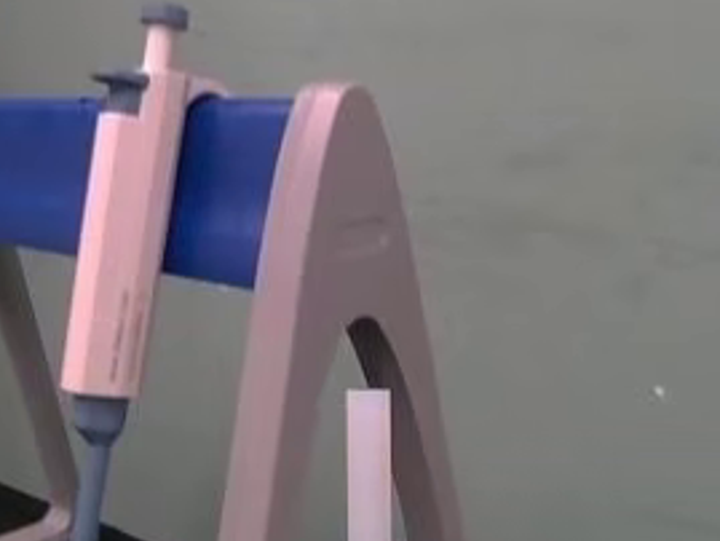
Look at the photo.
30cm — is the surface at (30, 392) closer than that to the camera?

no

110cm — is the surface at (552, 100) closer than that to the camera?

yes

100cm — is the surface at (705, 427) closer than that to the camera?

yes

